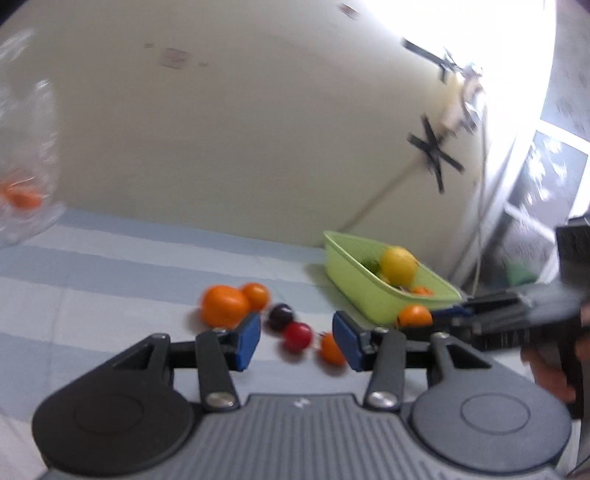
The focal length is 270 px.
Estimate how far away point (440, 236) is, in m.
0.689
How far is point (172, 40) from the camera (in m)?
0.233
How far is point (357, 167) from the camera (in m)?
0.454
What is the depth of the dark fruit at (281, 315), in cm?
24.4
